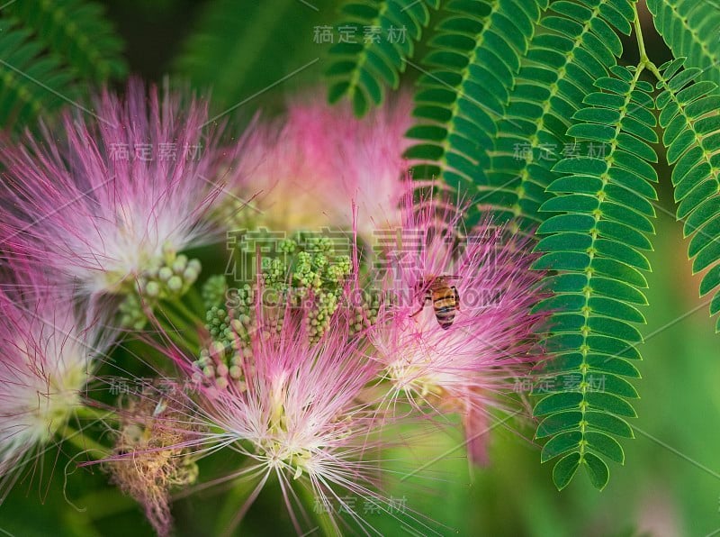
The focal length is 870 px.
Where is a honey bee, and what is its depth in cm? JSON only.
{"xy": [439, 298], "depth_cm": 21.2}
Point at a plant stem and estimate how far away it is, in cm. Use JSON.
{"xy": [643, 50], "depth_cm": 22.1}
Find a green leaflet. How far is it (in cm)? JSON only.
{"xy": [589, 278], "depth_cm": 21.3}
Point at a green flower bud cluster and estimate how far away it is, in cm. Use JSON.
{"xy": [310, 279], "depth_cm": 20.0}
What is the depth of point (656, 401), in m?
0.28
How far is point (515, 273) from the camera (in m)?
0.22
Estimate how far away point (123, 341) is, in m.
0.22
